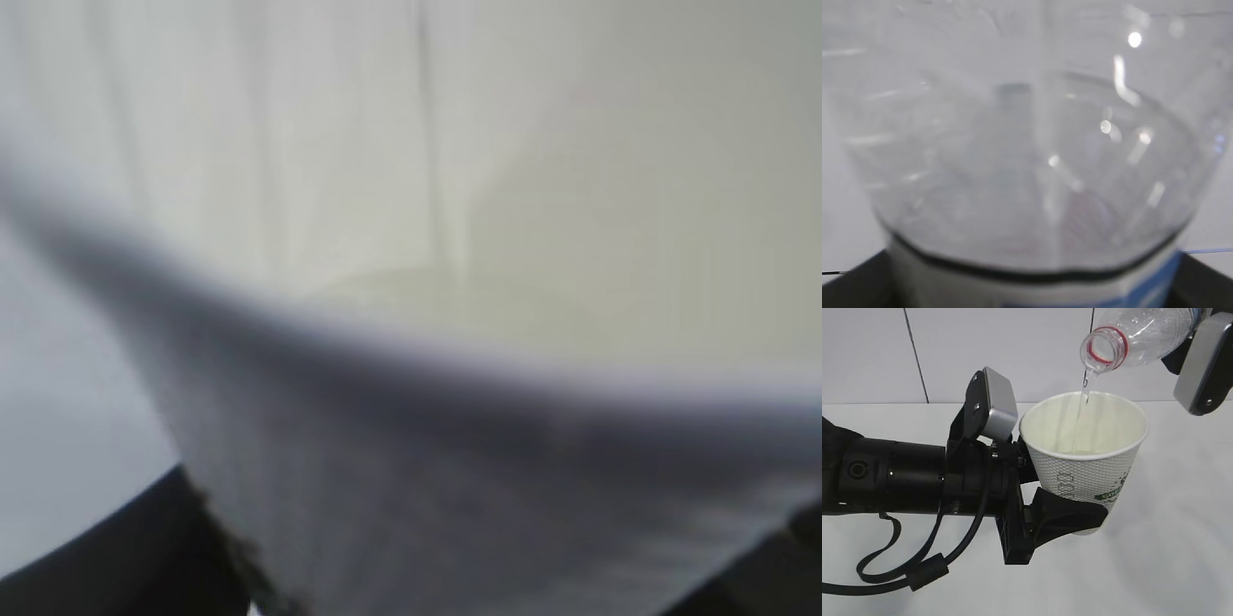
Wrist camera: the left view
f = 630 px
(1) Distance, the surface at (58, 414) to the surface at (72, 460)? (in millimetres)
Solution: 34 millimetres
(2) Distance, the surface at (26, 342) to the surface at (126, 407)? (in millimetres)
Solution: 80 millimetres
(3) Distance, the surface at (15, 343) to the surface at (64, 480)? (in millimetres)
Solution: 108 millimetres
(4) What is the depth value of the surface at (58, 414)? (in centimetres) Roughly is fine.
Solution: 35 centimetres
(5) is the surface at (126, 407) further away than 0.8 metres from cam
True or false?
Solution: false
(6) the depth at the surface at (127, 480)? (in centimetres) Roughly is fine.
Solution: 33 centimetres
